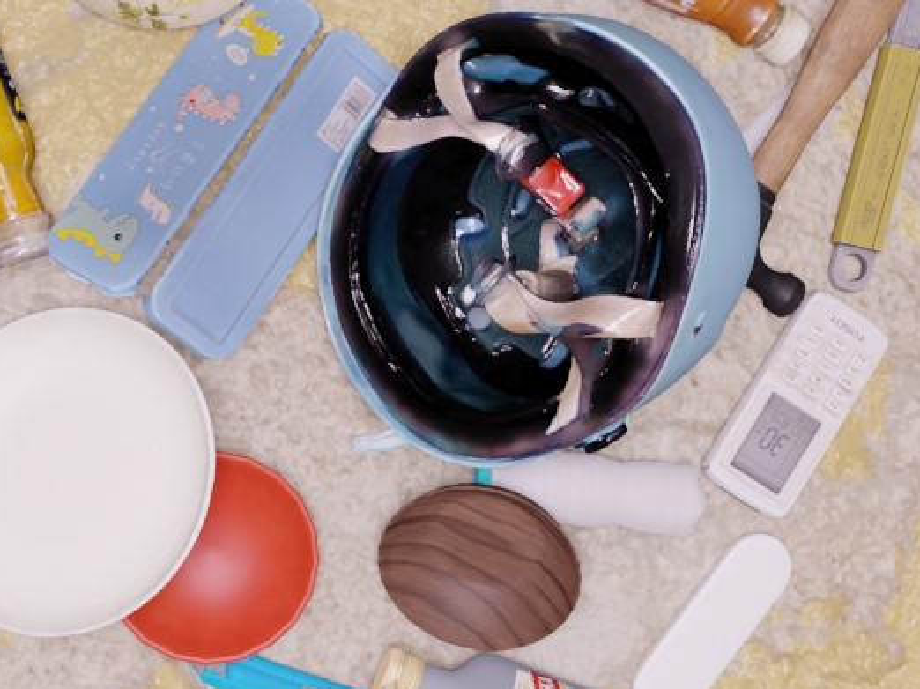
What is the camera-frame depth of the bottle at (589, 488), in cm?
96.6
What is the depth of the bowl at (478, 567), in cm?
94.7
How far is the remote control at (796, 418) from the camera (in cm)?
99.5
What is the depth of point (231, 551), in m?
0.92
